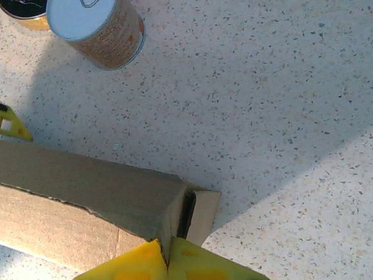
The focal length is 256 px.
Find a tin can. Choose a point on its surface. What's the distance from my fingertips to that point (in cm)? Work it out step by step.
Where the fingertips would meet: at (168, 254), depth ≈ 9.3 cm
Tin can: at (102, 30), depth ≈ 22.2 cm
Ahead = object depth − fingertip depth = 22.2 − 9.3 = 12.9 cm
Right of the fingertips ≈ -5.6 cm
Down from the fingertips ≈ -14.8 cm
Total distance = √(ahead² + right² + down²) = √(12.9² + (-5.6)² + (-14.8)²) = 20.4 cm
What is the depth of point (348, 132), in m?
0.204
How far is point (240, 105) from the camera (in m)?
0.234
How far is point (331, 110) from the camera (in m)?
0.210
